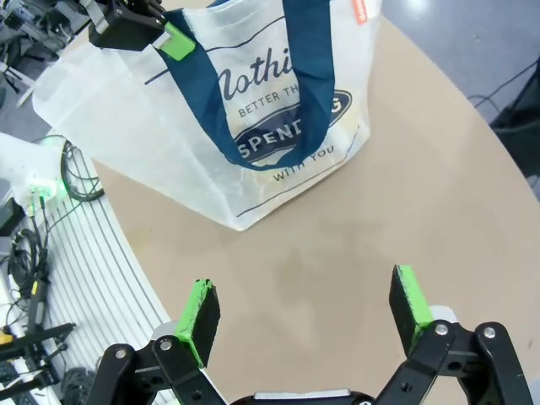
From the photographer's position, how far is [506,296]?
1.126ft

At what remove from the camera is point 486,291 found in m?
0.35

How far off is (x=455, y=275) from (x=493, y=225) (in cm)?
9.7

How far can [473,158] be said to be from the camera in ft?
1.29

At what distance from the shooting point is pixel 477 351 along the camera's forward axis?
0.08m

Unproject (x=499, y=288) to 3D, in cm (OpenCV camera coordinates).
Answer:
(34.3, 11.4, 35.0)

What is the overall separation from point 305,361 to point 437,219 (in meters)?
0.28

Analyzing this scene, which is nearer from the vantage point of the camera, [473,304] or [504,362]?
[504,362]

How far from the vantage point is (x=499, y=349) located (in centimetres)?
7.1

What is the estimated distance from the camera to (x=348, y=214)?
432 millimetres

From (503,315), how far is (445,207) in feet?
0.64

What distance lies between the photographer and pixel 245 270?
1.506ft

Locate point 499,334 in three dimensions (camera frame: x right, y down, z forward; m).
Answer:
(0.081, 0.043, 0.077)

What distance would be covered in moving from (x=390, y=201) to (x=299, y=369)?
278mm

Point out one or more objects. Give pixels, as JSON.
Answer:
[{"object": "bag", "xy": [254, 126]}]

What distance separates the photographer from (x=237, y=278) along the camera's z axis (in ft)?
1.51

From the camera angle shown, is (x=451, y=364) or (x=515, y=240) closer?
(x=451, y=364)
